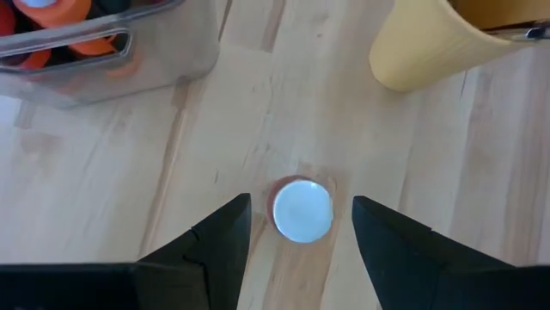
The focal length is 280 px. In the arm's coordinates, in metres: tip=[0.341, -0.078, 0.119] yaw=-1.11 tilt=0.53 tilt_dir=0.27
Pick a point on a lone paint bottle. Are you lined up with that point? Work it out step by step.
Lone paint bottle: pixel (302, 209)
Going straight down, the gripper lands at: (297, 206)
Error right in the image ≈ 0.002 m
Error up in the image ≈ -0.001 m
Image right, in the arm's axes = (cos(yaw), sin(yaw)) = (cos(-1.11), sin(-1.11)) = (0.445, -0.896)
Image up, in the arm's axes = (-sin(yaw), cos(yaw)) = (0.896, 0.445)
Move = error right × image right + error up × image up = 0.002 × (0.445, -0.896) + (-0.001) × (0.896, 0.445) = (0.000, -0.002) m
Target = tip + move = (0.341, -0.078) + (0.000, -0.002) = (0.341, -0.080) m
Distance to move = √(0.000² + (-0.002)²) = 0.002 m
Lined up (within 0.02 m)? 0.002 < 0.02, so yes
